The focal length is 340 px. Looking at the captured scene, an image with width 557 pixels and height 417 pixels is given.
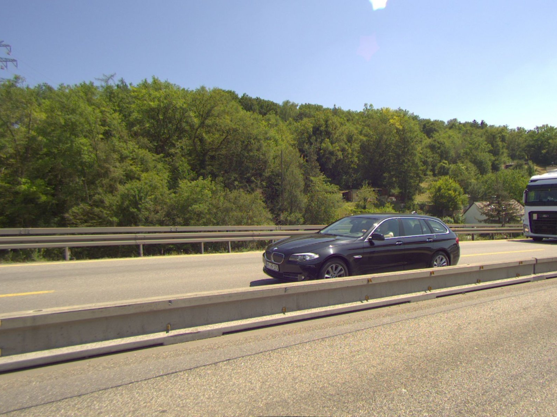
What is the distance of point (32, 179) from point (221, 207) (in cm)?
2416

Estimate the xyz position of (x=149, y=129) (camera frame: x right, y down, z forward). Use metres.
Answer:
(-21.76, -12.86, 58.87)

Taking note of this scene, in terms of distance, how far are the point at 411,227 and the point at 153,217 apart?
41.5 meters

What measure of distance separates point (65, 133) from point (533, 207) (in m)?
52.9

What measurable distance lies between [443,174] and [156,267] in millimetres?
81765

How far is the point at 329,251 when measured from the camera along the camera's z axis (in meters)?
6.85

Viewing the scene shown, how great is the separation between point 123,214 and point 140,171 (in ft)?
22.2

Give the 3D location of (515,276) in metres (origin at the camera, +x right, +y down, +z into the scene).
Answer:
(5.28, 1.47, 7.40)

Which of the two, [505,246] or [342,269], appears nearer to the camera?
[342,269]

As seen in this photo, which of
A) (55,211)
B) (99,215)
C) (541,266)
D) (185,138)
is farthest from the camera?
(185,138)

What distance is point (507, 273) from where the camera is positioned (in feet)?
24.2

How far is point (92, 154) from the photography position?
162 feet

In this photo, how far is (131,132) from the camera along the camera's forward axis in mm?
59319

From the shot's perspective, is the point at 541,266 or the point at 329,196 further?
the point at 329,196

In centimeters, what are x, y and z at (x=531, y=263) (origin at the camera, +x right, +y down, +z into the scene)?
(604, 126, 792)

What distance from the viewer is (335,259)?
700cm

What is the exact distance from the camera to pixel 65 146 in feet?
148

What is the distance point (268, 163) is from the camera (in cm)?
6415

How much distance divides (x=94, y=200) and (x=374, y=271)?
5503 centimetres

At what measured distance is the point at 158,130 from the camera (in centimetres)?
6094

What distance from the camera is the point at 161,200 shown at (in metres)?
47.3

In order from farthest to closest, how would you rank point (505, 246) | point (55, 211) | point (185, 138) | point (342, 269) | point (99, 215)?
point (185, 138) → point (55, 211) → point (99, 215) → point (505, 246) → point (342, 269)

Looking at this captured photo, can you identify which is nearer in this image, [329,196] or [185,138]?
[329,196]
